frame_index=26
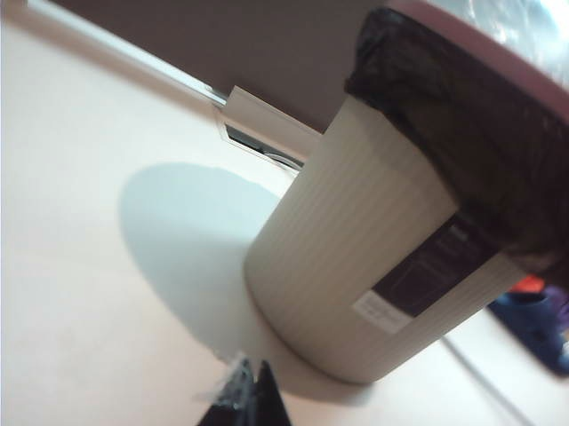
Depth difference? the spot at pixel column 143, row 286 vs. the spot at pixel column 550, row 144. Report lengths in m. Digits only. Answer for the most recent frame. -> 0.081
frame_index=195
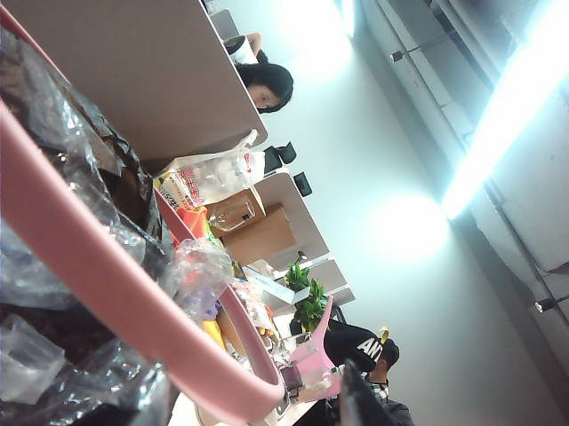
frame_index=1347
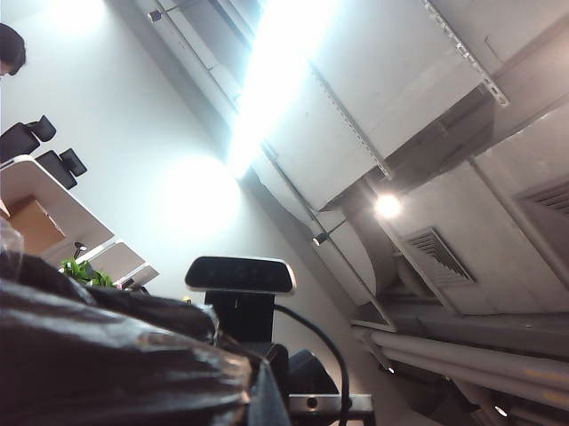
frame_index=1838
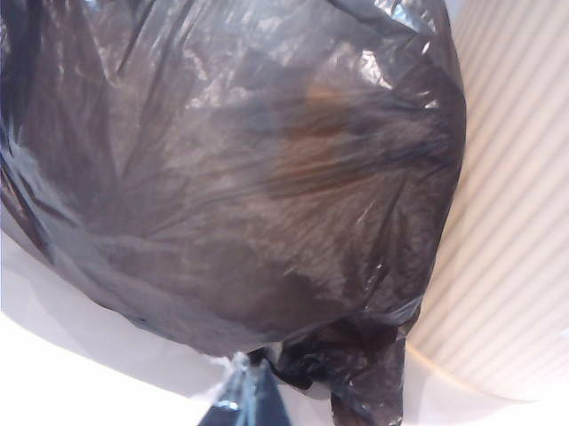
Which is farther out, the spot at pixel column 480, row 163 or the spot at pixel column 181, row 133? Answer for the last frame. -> spot at pixel column 480, row 163
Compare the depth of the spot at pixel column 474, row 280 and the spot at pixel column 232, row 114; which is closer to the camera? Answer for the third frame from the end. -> spot at pixel column 232, row 114
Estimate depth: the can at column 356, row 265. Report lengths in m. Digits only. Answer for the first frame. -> 0.295
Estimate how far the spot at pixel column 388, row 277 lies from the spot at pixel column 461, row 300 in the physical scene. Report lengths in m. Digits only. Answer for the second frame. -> 0.864
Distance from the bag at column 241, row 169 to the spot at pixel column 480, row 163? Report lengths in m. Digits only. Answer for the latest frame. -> 0.120
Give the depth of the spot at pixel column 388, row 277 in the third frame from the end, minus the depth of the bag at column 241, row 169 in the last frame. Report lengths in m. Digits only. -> 4.658
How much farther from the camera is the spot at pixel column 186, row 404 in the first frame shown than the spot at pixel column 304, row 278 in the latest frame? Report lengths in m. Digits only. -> 0.069
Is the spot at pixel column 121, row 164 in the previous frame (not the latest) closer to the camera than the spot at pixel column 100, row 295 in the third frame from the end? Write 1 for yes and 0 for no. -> 0
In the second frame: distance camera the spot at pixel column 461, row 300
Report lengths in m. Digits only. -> 4.725
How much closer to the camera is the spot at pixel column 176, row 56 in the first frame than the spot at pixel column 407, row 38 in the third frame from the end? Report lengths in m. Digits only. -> 4.142
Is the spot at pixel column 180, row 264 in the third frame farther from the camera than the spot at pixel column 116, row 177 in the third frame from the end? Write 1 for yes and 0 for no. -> 1
